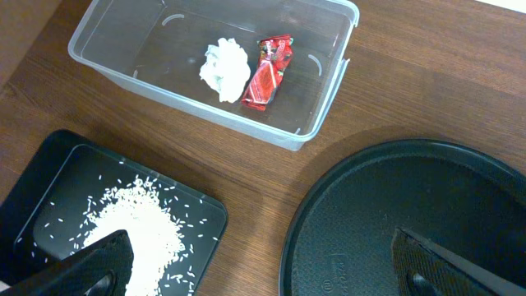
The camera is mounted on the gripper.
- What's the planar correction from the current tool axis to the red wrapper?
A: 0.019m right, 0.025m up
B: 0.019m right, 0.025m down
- A
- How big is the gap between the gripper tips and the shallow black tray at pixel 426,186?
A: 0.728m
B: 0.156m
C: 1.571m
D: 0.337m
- D
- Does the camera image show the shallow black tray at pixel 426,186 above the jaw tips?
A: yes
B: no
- A
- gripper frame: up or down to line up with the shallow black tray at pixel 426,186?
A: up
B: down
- B
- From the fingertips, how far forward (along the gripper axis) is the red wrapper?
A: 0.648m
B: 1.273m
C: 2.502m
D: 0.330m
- D
